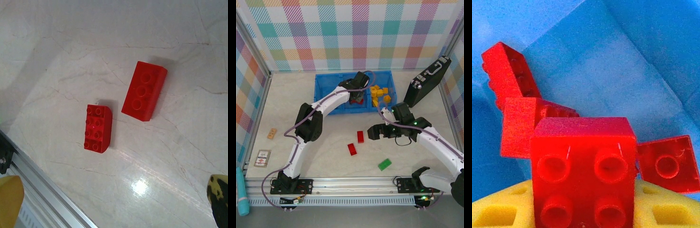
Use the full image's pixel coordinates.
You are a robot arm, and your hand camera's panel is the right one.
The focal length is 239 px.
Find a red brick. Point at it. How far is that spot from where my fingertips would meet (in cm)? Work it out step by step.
Where the fingertips would meet: at (584, 193), depth ≈ 9.3 cm
Red brick: at (584, 180), depth ≈ 6.9 cm
Ahead = object depth - fingertip depth = 6.9 - 9.3 = -2.4 cm
Right of the fingertips ≈ 0.0 cm
Down from the fingertips ≈ -1.3 cm
Total distance = sqrt(ahead^2 + right^2 + down^2) = sqrt((-2.4)^2 + 0.0^2 + (-1.3)^2) = 2.7 cm
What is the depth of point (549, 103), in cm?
13.6
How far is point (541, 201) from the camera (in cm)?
7.1
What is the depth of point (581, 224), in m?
0.072
